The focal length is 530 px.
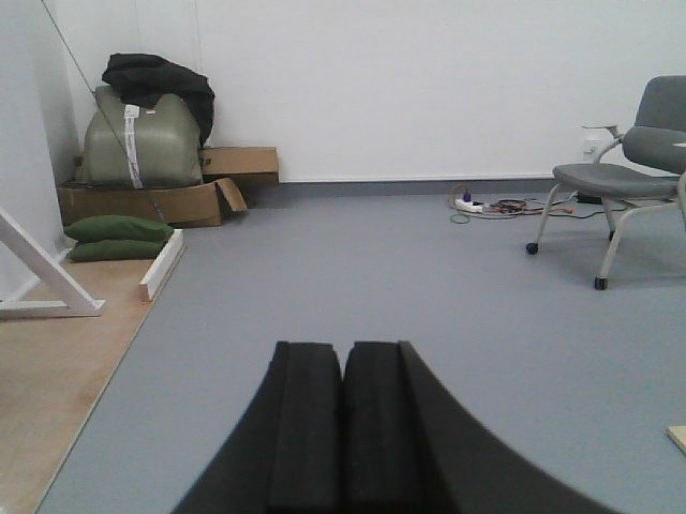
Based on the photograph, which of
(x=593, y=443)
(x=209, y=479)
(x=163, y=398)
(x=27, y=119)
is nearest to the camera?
(x=209, y=479)

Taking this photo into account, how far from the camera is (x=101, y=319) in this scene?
6.397 ft

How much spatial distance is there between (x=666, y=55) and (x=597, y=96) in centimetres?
46.5

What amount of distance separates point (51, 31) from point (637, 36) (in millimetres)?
3423

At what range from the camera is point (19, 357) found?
5.636 ft

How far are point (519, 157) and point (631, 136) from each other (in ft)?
3.404

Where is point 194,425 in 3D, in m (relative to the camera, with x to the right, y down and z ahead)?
(-0.399, 0.503, 1.437)

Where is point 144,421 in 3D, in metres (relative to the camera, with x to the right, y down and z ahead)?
(-0.539, 0.495, 1.450)

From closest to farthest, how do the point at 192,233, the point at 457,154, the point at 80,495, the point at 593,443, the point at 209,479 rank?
the point at 209,479 < the point at 80,495 < the point at 593,443 < the point at 192,233 < the point at 457,154

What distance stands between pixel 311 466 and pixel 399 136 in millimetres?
3397

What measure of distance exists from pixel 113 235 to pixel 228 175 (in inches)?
32.78

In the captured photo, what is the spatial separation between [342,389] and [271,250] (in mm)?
2541

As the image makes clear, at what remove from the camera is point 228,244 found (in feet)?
8.834

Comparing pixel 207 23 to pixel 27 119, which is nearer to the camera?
pixel 27 119

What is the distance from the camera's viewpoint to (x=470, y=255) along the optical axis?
2557mm

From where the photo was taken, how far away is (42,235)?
7.628 ft

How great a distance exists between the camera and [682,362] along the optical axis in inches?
67.53

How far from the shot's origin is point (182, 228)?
2.925 metres

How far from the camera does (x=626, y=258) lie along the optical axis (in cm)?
252.7

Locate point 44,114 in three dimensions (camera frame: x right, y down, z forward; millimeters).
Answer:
(-1605, -676, 2878)

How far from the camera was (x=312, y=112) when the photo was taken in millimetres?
3315

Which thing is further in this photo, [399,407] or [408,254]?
[408,254]

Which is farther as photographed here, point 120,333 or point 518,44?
point 518,44
